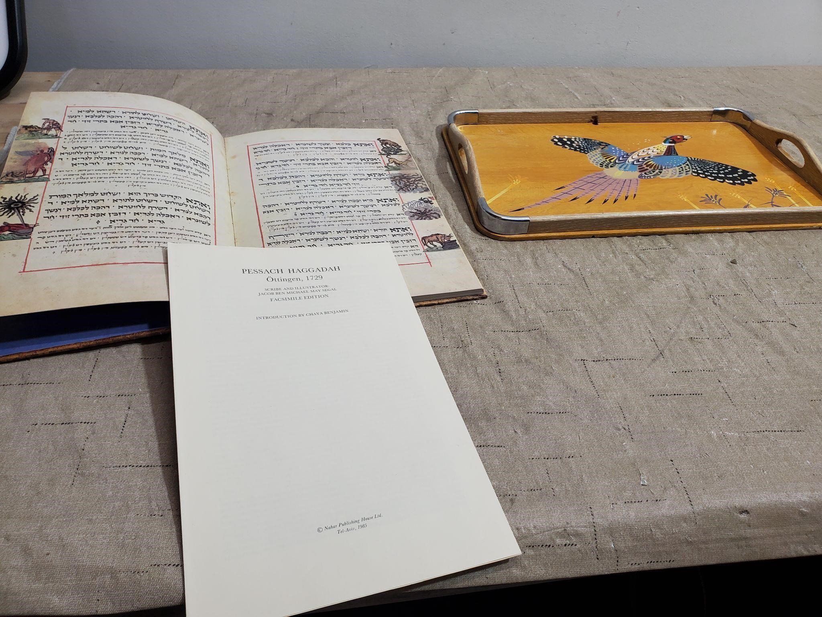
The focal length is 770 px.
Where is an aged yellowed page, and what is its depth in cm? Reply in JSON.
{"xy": [346, 202], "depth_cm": 77.0}
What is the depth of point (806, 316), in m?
0.71
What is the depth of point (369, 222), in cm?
74.9
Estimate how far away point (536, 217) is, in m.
0.76
